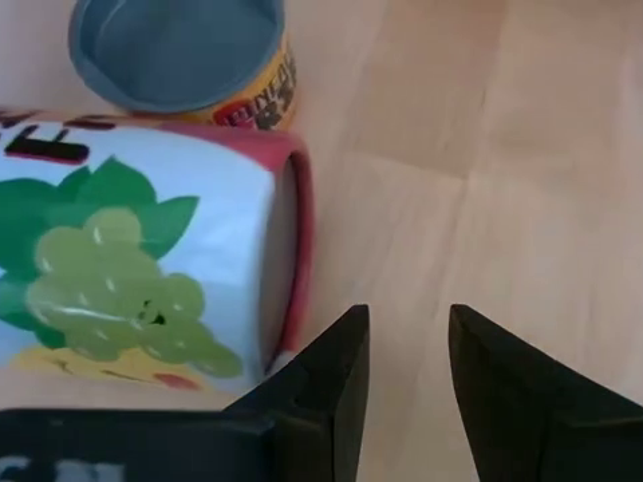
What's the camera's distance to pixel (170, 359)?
8.9 cm
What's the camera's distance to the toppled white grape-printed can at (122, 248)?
8.3 cm
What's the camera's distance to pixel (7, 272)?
8.5 cm
